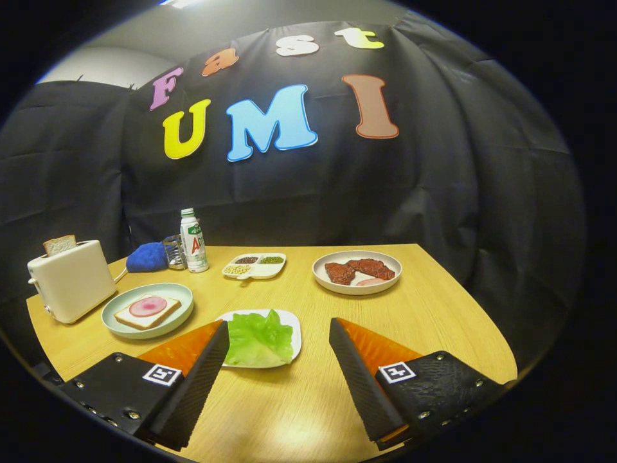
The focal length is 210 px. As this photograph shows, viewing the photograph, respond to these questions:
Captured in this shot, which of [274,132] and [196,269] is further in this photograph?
[274,132]

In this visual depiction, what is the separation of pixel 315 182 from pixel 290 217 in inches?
6.39

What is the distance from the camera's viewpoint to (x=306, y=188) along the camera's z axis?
2.309 feet

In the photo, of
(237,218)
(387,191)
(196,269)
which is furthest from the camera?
(237,218)

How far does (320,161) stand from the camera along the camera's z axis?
66.0cm

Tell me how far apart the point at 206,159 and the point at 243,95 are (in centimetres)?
35.0

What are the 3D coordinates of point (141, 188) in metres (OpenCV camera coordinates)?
(-0.897, -0.285, 0.859)

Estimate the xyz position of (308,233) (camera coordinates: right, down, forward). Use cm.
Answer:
(-0.1, 0.9, 74.2)

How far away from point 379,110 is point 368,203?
364 millimetres

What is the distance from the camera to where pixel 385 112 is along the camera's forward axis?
0.542 metres

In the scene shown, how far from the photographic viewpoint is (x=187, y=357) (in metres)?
0.067

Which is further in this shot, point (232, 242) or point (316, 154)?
point (232, 242)

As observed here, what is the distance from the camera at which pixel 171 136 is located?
762 millimetres

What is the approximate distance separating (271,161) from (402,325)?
68.4 centimetres

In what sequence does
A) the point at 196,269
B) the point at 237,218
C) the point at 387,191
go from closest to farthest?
the point at 196,269 < the point at 387,191 < the point at 237,218

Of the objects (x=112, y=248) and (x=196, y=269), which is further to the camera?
(x=112, y=248)

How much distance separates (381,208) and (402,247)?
0.520 feet

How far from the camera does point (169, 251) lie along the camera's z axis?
519 millimetres

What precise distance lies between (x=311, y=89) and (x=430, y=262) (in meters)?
0.729

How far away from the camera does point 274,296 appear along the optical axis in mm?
387

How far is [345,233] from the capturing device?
0.712 m

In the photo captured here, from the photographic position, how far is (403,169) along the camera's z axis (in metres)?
0.586

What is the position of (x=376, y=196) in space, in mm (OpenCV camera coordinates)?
(222, -129, 646)
